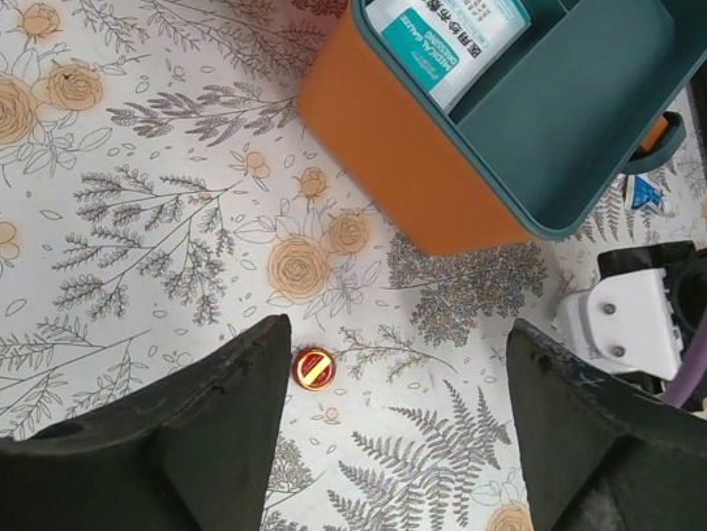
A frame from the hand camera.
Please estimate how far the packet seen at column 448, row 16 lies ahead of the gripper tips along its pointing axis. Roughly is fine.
0.19 m ahead.
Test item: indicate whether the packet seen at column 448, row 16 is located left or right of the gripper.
From what I can see, right.
